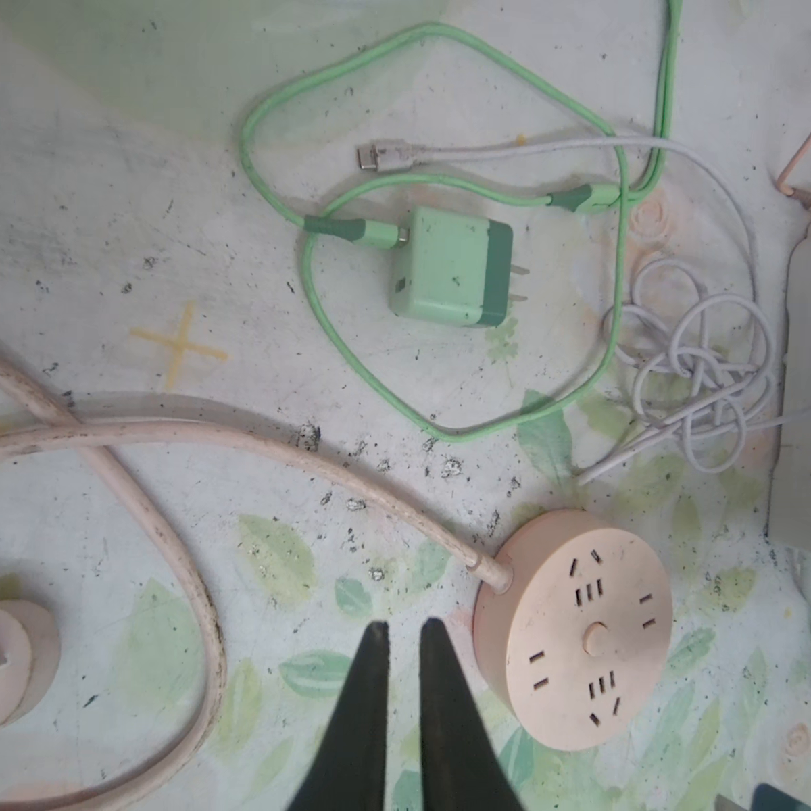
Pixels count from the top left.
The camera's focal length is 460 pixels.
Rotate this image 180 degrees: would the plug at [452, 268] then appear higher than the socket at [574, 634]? no
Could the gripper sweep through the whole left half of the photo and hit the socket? no
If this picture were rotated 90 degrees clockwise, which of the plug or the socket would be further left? the socket
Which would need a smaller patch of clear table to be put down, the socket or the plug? the plug
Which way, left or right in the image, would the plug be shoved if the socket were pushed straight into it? left
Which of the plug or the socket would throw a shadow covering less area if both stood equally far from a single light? the plug
